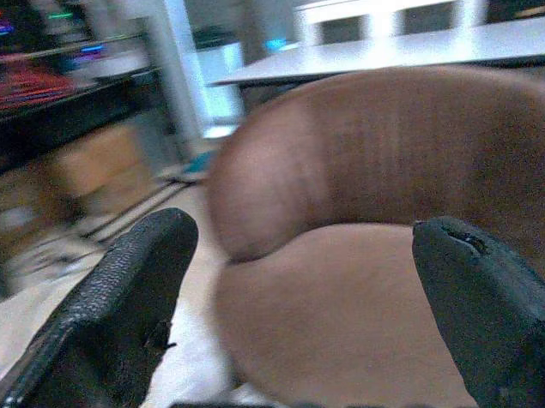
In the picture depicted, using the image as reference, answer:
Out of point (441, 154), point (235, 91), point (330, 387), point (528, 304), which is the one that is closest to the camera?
point (528, 304)

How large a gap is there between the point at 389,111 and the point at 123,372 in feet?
2.908

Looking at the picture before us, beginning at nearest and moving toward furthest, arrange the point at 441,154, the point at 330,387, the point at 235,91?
the point at 330,387 → the point at 441,154 → the point at 235,91

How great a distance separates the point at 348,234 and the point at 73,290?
33.68 inches

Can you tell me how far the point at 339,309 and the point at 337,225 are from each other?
325 millimetres

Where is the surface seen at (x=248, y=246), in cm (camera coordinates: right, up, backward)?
(-5.8, -10.5, -86.1)

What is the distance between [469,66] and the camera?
869 mm

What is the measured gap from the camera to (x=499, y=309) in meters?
0.066

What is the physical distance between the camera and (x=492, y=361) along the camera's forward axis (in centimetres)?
6.8

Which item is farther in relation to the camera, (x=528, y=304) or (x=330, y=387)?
(x=330, y=387)

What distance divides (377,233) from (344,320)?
29.7cm

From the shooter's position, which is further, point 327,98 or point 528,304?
point 327,98

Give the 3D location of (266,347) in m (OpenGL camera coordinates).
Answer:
(-0.011, -0.267, -0.647)

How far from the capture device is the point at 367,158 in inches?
34.44

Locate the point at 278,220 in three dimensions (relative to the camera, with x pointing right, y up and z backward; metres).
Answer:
(0.016, -0.043, -0.895)

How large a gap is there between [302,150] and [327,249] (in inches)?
10.19

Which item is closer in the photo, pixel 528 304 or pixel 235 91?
pixel 528 304

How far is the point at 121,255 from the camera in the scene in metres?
0.071

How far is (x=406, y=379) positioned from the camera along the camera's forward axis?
54.2 cm

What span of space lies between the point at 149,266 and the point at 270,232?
0.816m

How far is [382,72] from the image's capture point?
2.925 feet

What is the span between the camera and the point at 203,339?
733mm

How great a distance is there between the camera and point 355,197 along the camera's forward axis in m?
0.910
